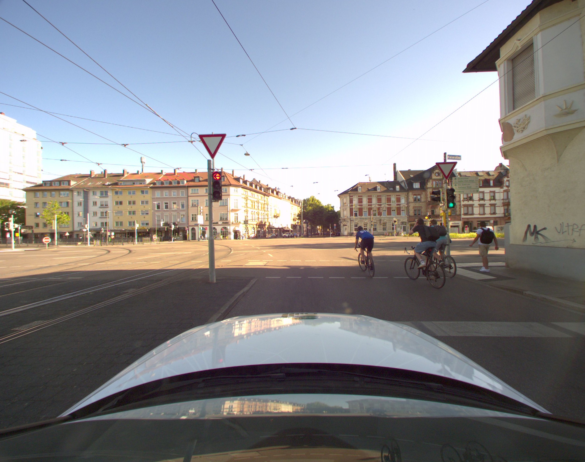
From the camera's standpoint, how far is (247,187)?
2420 inches

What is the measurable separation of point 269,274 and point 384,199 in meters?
56.4

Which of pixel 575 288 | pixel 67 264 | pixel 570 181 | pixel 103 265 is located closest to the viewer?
pixel 575 288

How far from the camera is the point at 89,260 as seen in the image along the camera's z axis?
12.5 m

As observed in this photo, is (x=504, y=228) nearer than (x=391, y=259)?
Yes

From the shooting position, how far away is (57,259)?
14.3 metres

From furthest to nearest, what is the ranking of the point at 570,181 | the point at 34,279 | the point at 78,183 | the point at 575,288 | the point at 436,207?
the point at 78,183 > the point at 436,207 > the point at 34,279 > the point at 570,181 > the point at 575,288

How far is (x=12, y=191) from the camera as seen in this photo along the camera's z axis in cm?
7480

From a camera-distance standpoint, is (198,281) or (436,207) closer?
(198,281)

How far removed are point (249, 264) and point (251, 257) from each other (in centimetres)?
248

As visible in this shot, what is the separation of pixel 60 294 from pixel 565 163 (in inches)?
529

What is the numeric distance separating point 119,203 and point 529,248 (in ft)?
260

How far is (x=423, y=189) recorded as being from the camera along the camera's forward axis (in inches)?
2242

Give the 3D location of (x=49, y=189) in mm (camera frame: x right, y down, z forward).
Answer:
(-65538, -10583, 58130)

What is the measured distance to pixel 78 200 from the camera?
58.7m

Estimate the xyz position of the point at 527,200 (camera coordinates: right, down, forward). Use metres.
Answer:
(7.37, -0.92, 6.99)

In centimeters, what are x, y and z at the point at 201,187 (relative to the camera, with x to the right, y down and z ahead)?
(-2525, -1104, 5823)

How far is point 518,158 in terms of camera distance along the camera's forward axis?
707 centimetres

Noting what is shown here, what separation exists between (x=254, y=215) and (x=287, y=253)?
5520cm

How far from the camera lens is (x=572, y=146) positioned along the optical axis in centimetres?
580

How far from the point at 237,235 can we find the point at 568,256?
5539 centimetres

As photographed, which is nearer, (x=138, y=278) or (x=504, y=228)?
(x=138, y=278)

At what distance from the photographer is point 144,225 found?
192ft
